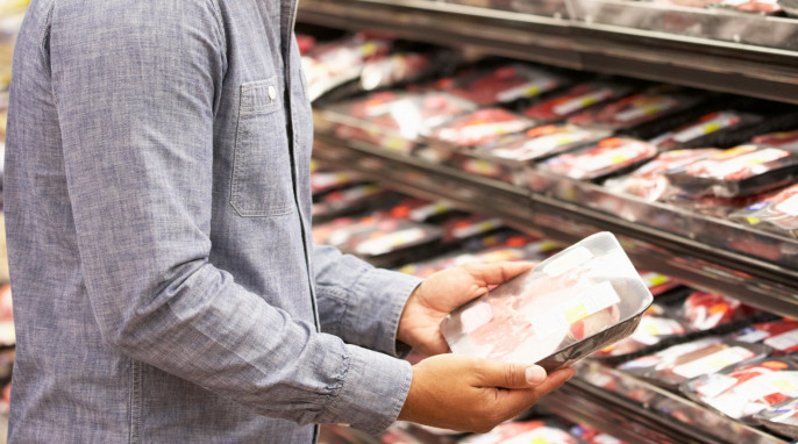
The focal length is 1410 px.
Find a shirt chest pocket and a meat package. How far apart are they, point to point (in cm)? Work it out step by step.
Shirt chest pocket: pixel (262, 154), depth ~ 133.4 cm
Meat package: pixel (555, 309), depth ~ 145.0 cm
Gap across the image ~ 32.9 cm
Depth gap = 145.0 - 133.4 = 11.6 cm
Distance = sqrt(gap across the image**2 + depth gap**2) = sqrt(32.9**2 + 11.6**2) = 34.9 cm
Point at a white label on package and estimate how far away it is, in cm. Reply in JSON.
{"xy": [574, 307], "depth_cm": 143.1}
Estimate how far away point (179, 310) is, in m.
1.264
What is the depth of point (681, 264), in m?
1.644
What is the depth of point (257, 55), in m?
1.328
